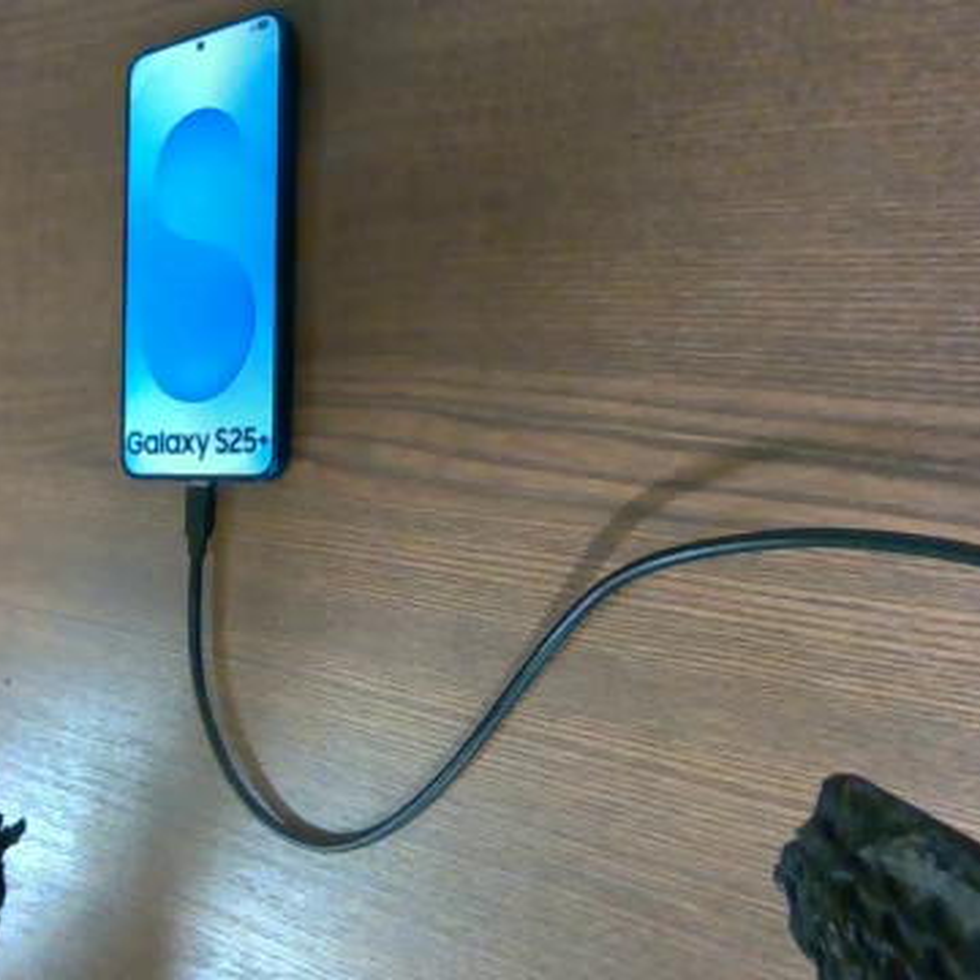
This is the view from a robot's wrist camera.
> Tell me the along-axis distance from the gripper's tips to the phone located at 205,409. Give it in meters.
Approx. 0.221 meters.
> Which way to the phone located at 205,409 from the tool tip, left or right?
Going by the photo, left.
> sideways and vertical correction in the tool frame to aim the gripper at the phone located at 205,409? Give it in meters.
Go 0.072 meters to the left and 0.033 meters down.
